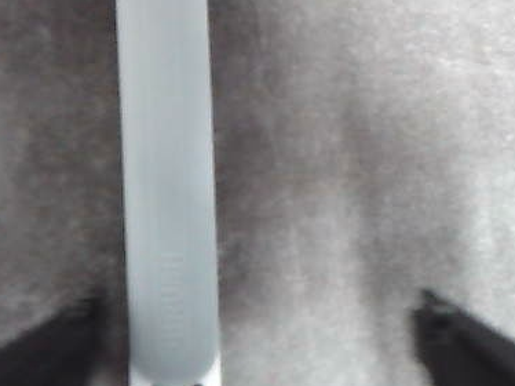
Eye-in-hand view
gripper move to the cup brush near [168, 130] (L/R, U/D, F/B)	1.9 cm left, then 3.8 cm up, then 0.8 cm forward.
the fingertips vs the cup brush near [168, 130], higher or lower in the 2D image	Lower.
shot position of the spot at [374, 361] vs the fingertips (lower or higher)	Lower.
